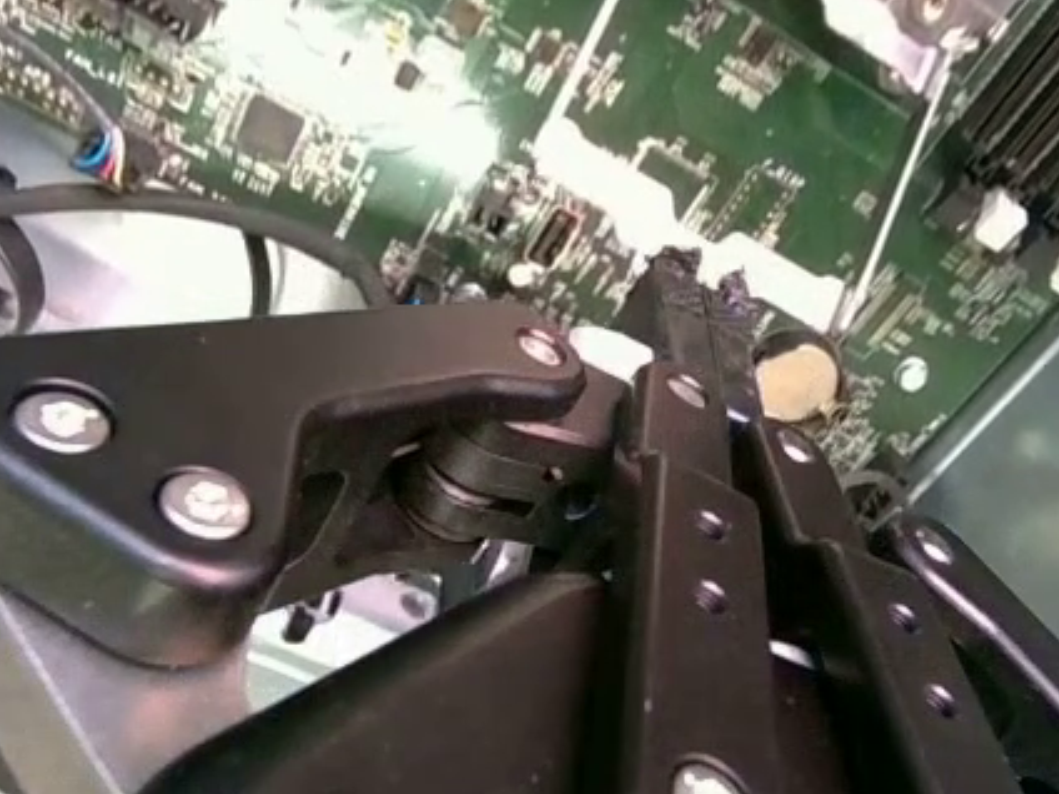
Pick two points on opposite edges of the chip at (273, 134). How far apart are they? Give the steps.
True size ≈ 1.1 cm
Edge pixels: (243, 119), (296, 146)
Size in the image = √((296 - 243)² + (146 - 119)²) = 59 px
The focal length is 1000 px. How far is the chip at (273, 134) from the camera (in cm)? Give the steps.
Distance = focal length · true size / size in the image = 1000 · 1.1 / 59 = 18.6 cm
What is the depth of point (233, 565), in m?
0.067
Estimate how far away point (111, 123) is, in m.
0.180
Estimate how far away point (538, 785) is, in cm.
6.6
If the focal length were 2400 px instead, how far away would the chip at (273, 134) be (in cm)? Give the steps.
Distance = focal length · true size / size in the image = 2400 · 1.1 / 59 = 44.7 cm
